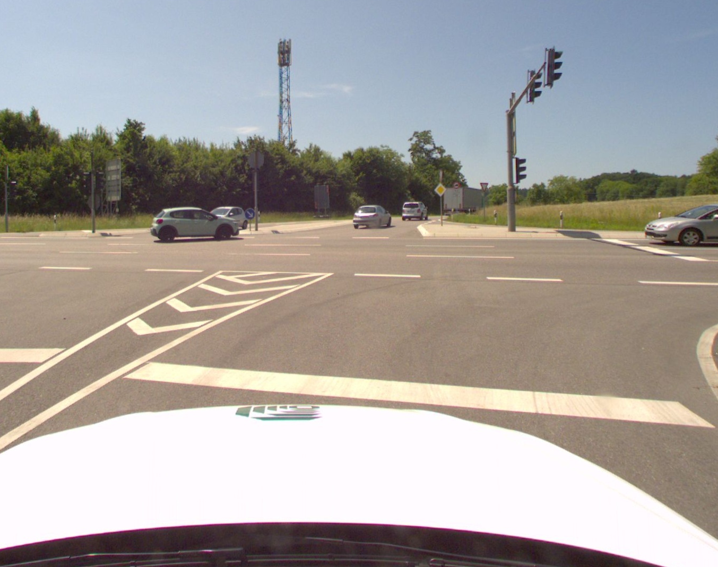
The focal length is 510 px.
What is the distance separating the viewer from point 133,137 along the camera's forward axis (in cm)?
5162

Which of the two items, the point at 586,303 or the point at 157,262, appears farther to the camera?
the point at 157,262

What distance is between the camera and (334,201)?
241 ft

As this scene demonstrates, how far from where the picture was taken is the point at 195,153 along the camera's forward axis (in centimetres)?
5796

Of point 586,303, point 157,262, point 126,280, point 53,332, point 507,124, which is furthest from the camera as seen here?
point 507,124

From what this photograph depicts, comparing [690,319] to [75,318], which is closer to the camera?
[75,318]

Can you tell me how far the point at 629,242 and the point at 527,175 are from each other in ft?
17.4

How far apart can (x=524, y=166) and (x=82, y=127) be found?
51133mm

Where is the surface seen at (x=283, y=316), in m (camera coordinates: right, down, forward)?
(-1.14, 0.47, 7.51)

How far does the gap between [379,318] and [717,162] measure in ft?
284

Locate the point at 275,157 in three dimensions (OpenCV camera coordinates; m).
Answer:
(-10.33, -14.94, 60.25)

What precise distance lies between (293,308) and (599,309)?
4636mm

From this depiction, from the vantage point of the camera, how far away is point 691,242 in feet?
65.3

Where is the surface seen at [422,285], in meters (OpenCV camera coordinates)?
(1.16, 0.00, 10.69)

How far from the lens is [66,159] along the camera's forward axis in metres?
46.6

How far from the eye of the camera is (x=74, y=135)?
53.9 metres

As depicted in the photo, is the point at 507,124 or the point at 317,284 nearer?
the point at 317,284

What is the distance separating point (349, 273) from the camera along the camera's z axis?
1237 centimetres

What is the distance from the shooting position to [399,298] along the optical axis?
9168mm

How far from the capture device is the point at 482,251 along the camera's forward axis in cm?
1791

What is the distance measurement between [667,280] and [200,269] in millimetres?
10317

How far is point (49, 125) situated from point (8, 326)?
191 ft

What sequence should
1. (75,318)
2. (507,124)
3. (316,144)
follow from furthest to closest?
(316,144), (507,124), (75,318)
